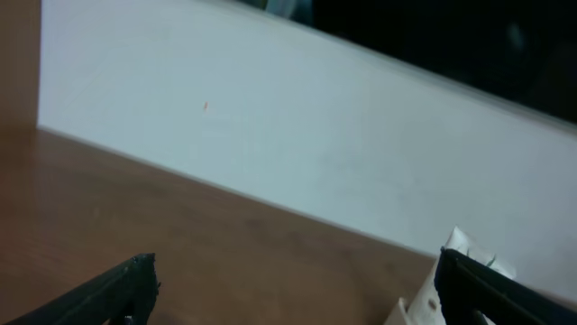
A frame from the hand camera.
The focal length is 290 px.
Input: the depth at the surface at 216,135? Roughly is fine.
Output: It's about 63 centimeters away.
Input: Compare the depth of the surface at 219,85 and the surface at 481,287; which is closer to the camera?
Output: The surface at 481,287 is closest.
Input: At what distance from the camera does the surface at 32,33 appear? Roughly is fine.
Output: 57 centimeters from the camera.
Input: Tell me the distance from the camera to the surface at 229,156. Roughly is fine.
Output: Roughly 65 centimeters.
